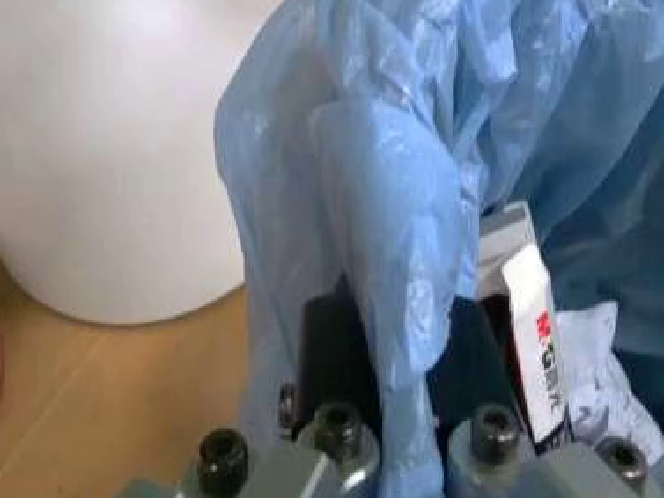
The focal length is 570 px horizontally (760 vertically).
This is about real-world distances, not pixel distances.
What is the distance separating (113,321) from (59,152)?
0.144 meters

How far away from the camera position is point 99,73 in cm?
34.7

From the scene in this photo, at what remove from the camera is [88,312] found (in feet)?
1.588

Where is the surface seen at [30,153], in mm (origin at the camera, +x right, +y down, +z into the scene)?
(-202, -48, 384)

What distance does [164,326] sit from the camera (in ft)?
1.632

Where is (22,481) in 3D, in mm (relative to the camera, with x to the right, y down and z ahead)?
(-237, 133, 429)

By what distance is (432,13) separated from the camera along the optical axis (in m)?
0.124

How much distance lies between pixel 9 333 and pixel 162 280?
5.93 inches

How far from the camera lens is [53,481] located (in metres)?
0.430

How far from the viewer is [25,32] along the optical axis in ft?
1.072

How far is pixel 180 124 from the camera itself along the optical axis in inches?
15.13

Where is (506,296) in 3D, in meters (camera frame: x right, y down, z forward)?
(0.055, 0.011, 0.178)

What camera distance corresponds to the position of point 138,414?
1.501 ft

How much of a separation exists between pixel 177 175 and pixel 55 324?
18.3cm

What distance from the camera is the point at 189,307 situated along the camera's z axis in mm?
487

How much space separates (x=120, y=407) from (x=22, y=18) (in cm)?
23.8

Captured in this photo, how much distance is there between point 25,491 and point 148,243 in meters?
0.169
